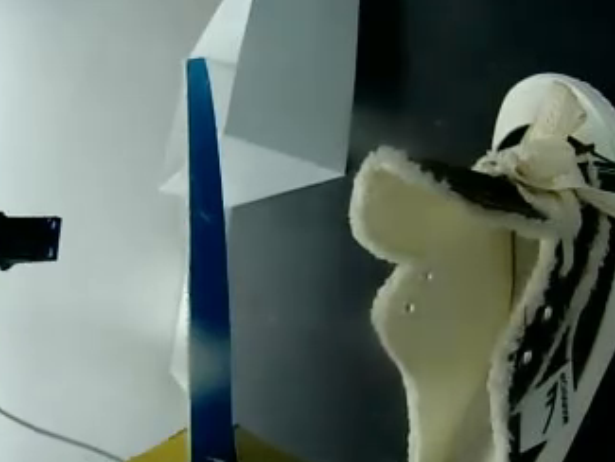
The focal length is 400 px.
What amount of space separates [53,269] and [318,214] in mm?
1224

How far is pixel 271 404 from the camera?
1.485 feet

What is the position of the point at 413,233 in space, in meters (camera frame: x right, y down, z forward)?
(0.051, 0.000, 0.187)

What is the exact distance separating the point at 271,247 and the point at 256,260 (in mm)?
49

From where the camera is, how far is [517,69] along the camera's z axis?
0.829 feet

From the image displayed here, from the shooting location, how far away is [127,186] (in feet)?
4.633

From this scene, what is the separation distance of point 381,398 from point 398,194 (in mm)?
197

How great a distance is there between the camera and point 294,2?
0.420 metres

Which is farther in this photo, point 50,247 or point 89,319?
point 89,319

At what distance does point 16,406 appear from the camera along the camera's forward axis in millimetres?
1109

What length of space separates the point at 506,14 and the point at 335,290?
31.0 cm

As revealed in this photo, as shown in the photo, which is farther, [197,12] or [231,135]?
[197,12]

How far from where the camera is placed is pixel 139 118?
1450mm

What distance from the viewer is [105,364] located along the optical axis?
4.301 ft

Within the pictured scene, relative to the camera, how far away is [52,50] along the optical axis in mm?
1281

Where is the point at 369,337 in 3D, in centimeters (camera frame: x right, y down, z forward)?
(5.7, 9.1, 34.0)

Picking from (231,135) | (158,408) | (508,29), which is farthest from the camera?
(158,408)

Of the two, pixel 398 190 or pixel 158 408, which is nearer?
pixel 398 190

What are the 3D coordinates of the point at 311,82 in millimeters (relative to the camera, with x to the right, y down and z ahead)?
(10, -164, 423)

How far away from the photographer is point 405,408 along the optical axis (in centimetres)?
27.9

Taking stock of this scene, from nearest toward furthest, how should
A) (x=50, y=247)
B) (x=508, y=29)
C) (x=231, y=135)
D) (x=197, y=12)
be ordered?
(x=50, y=247) → (x=508, y=29) → (x=231, y=135) → (x=197, y=12)

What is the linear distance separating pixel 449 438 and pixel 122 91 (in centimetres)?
161.5

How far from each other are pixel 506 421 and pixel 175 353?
1467 mm
